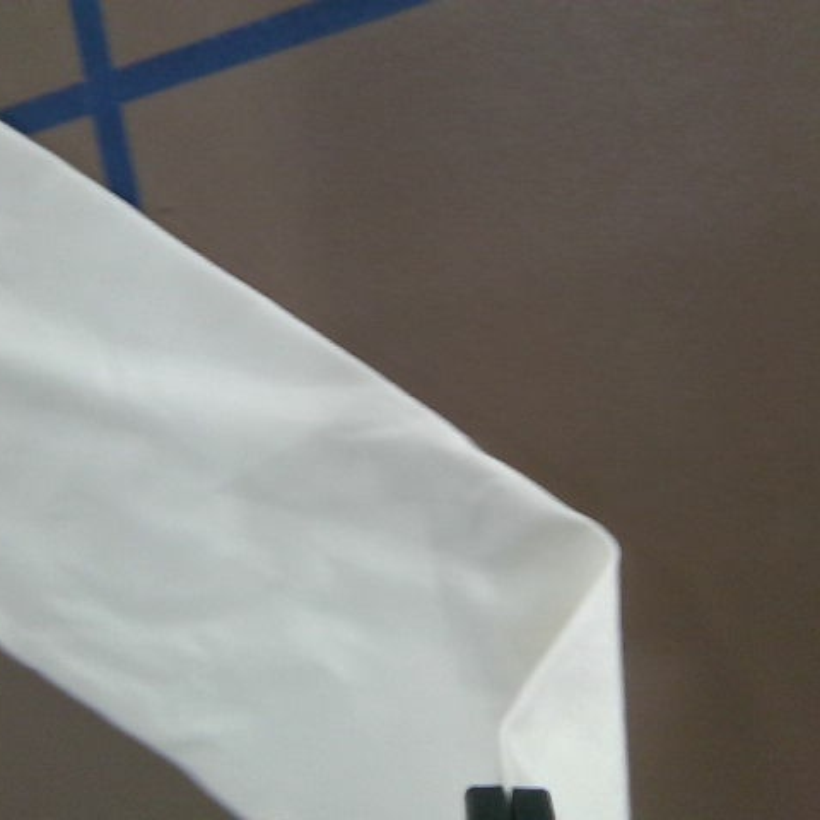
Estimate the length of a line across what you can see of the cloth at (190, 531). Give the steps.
True size ~ 12.9 cm
Endpoints: (76, 697), (324, 338)
Apparent size = sqrt((324 - 76)**2 + (697 - 338)**2) = 436 px
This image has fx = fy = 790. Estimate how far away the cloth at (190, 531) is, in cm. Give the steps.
Depth = focal length * true size / apparent size = 790 * 12.9 / 436 = 23.4 cm
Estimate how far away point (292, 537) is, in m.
0.214
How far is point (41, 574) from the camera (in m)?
0.233
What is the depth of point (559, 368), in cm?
19.9
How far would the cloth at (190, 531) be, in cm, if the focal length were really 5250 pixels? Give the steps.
Depth = focal length * true size / apparent size = 5250 * 12.9 / 436 = 155.3 cm
